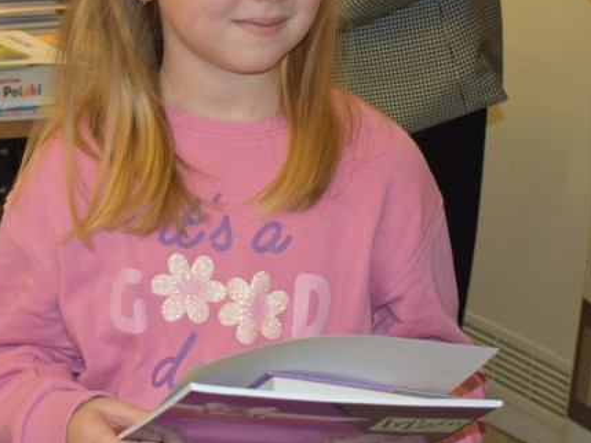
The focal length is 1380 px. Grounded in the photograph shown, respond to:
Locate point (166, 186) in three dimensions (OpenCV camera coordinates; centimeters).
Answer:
(-11, -3, 122)

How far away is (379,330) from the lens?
1320 millimetres

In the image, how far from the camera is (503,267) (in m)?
3.15

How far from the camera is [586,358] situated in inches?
100

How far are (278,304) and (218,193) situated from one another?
12 cm

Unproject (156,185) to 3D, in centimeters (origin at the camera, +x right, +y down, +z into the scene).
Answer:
(-12, -3, 121)

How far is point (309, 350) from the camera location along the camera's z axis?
969 mm

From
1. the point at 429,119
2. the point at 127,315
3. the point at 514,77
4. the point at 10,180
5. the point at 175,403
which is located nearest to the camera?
the point at 175,403

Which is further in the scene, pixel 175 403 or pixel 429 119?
pixel 429 119

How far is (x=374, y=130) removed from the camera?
131cm

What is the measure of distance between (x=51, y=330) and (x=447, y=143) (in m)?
0.96

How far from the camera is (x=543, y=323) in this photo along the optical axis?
306 cm

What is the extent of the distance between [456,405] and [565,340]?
2109 mm

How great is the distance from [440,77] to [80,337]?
0.91m

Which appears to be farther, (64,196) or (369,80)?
(369,80)

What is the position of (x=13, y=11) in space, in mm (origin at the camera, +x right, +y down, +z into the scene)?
(-516, -385, 2478)

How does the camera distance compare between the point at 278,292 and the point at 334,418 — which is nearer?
the point at 334,418

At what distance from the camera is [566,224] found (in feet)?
9.77

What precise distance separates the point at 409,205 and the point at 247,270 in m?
0.17

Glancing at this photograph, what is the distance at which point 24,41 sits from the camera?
7.69 ft

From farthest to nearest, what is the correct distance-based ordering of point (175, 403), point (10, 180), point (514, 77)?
point (514, 77)
point (10, 180)
point (175, 403)

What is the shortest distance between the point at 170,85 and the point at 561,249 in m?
1.83

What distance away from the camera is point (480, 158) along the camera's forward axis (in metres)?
2.14
